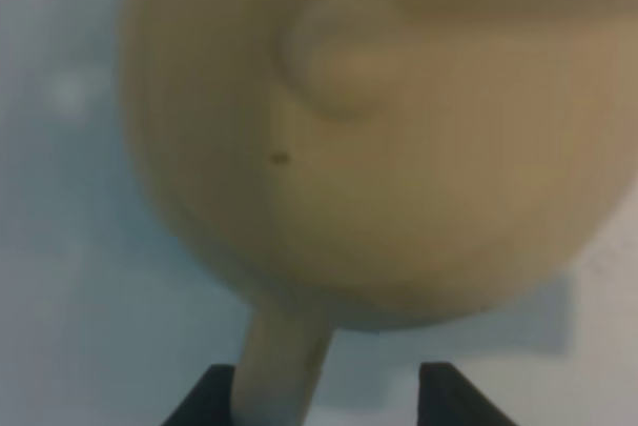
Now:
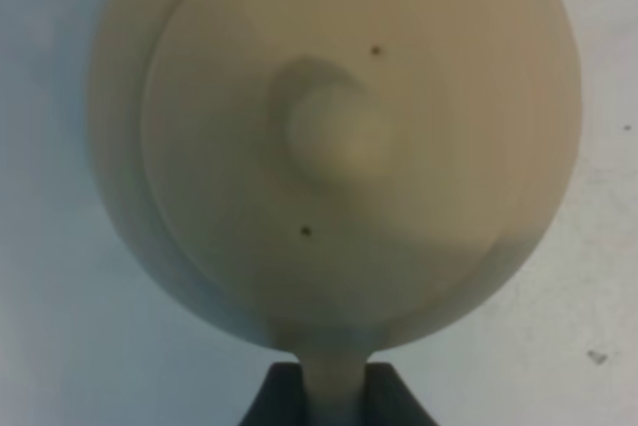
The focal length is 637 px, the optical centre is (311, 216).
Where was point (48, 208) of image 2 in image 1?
[135, 331]
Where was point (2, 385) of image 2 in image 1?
out of view
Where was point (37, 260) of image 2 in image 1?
[137, 392]
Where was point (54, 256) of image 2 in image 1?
[153, 384]
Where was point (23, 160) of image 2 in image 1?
[98, 283]
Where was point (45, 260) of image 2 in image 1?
[146, 390]
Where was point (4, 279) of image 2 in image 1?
[111, 420]
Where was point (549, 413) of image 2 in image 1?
out of view
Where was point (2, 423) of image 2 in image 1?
out of view
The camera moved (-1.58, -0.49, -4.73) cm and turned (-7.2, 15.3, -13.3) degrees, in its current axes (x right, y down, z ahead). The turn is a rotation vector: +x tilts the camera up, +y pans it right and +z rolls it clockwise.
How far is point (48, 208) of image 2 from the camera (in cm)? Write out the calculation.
Match in image 1: (135, 331)
Lens distortion: small
Corrected for the turn = (135, 331) rotated by (7.2, -15.3, 13.3) degrees = (-79, 190)
Shift in x = -79 − 48 = -127 px
Pixels from centre = -79 − 311 = -390 px
Depth = (focal length × move right − pixels from centre × move ahead) / shift = (637 × (-1.58) − (-390) × (-4.73)) / (-127) = (-1006.46 − 1844.7) / (-127) = -2851.16 / (-127) = 22.5 cm
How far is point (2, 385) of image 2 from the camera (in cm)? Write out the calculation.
Match in image 1: out of view, so can't triangulate
Depth ≈ 24.8 cm
